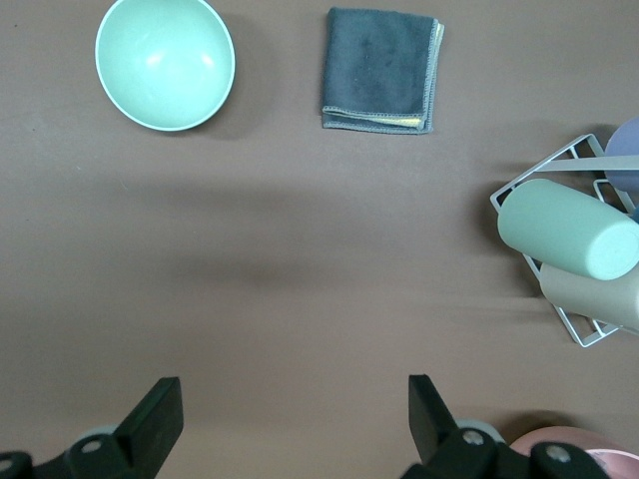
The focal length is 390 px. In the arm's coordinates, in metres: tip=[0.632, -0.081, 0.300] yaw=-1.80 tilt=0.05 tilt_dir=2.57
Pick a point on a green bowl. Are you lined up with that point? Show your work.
Green bowl: pixel (165, 54)
Going straight down, the gripper lands at: (314, 250)
Gap right in the image ≈ -0.156 m
Gap up in the image ≈ 0.220 m
Image right, in the arm's axes = (cos(yaw), sin(yaw)) = (cos(-1.80), sin(-1.80)) = (-0.227, -0.974)
Image up, in the arm's axes = (-sin(yaw), cos(yaw)) = (0.974, -0.227)
Move = gap right × image right + gap up × image up = -0.156 × (-0.227, -0.974) + 0.220 × (0.974, -0.227) = (0.250, 0.102) m
Goal = tip + move = (0.632, -0.081) + (0.250, 0.102) = (0.882, 0.021) m
Length of the move = √(0.250² + 0.102²) = 0.270 m
Lined up (within 0.02 m)? 0.270 ≥ 0.02, so no
